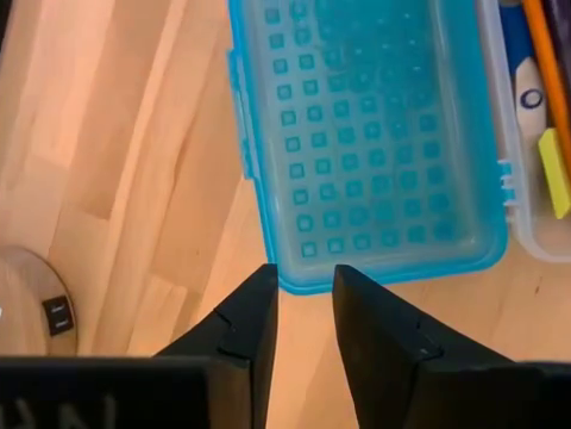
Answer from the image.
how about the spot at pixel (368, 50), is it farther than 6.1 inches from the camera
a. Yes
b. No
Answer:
a. Yes
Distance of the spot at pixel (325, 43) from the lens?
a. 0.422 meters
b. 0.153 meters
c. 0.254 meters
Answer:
c. 0.254 meters
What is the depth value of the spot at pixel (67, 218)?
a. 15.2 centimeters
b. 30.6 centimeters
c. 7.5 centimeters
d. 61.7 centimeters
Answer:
b. 30.6 centimeters
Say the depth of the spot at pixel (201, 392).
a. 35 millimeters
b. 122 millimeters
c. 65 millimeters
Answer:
a. 35 millimeters
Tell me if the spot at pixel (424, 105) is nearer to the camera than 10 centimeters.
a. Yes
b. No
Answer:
b. No
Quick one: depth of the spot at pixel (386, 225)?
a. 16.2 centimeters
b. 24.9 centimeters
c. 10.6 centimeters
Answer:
b. 24.9 centimeters
